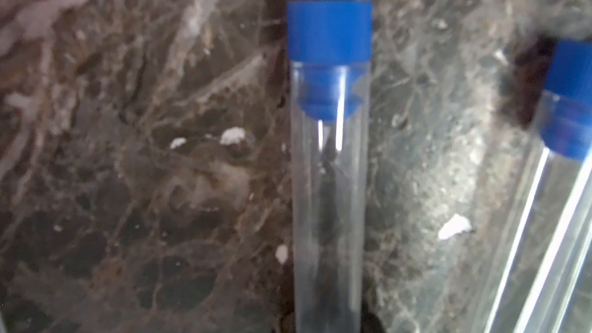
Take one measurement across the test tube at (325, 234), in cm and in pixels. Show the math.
Real span ≈ 1.6 cm
Edge pixels: (294, 234), (362, 234)
Span in pixels = 362 - 294 = 68 px
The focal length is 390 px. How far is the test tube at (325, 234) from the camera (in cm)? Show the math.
Distance from the camera = focal length · real span / span in pixels = 390 · 1.6 / 68 = 9.2 cm
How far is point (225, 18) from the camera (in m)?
0.079
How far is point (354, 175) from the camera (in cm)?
8.6
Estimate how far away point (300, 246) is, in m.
0.090
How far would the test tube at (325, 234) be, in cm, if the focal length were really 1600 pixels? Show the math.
Distance from the camera = focal length · real span / span in pixels = 1600 · 1.6 / 68 = 37.6 cm
